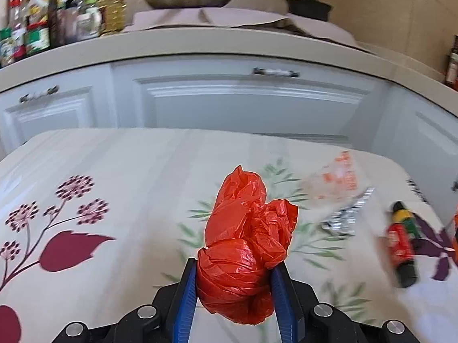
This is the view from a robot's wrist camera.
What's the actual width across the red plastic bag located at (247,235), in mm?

About 39 millimeters

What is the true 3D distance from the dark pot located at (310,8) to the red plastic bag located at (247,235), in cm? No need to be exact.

About 92 centimeters

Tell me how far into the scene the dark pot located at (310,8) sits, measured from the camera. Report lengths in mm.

About 641 millimeters

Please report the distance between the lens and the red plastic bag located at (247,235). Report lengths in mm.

About 111 millimeters

